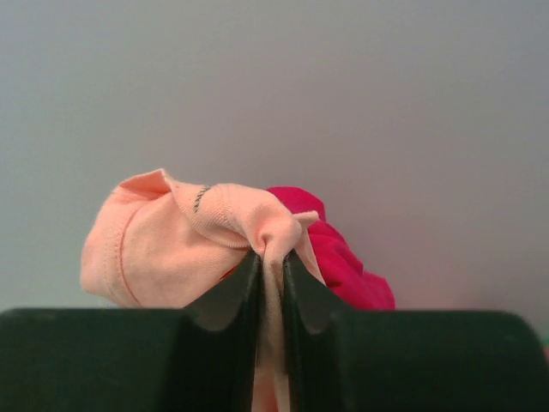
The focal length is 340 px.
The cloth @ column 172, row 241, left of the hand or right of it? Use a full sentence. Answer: To grasp the cloth @ column 172, row 241, the jaws have to slide left.
